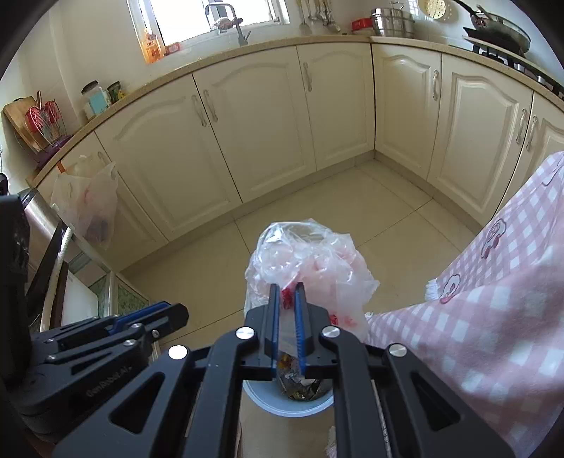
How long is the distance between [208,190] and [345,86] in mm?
816

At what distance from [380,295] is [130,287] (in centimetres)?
93.2

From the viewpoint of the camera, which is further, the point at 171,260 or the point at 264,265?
the point at 171,260

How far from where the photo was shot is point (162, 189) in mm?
804

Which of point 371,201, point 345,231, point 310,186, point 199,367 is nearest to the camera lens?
point 199,367

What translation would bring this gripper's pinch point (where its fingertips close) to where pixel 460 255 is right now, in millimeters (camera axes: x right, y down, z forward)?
(295, -3, 149)

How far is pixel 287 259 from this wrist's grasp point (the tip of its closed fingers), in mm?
22

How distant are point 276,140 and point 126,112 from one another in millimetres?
648

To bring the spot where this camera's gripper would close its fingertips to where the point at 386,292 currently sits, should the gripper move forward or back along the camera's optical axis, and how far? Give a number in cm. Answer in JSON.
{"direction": "forward", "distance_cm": 57.8}

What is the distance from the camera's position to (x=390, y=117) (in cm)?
92.2

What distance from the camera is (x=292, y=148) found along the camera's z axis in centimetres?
96.2

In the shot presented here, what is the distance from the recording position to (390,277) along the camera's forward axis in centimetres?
74.0

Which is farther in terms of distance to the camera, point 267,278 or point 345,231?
point 345,231

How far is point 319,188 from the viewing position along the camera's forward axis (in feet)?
3.72

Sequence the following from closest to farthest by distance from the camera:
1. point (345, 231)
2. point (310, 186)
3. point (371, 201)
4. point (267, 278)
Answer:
point (267, 278)
point (345, 231)
point (371, 201)
point (310, 186)

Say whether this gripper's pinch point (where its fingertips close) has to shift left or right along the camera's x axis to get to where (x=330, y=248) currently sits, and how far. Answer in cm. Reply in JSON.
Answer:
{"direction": "right", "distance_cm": 2.7}

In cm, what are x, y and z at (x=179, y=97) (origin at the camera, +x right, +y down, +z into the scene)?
(-37.7, -49.3, 59.3)

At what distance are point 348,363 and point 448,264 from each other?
2.996 ft

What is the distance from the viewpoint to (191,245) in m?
1.04

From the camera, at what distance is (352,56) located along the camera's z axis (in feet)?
2.37

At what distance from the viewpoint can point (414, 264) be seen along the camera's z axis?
0.75m

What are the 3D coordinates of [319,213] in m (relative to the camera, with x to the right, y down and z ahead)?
(0.164, -0.105, 1.018)

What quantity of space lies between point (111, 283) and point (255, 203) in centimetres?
76.1

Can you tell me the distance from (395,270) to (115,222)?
1213 millimetres

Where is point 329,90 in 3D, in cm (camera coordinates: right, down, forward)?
(20.0, -66.3, 81.6)

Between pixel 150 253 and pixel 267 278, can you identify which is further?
pixel 150 253

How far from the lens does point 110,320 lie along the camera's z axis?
11.6cm
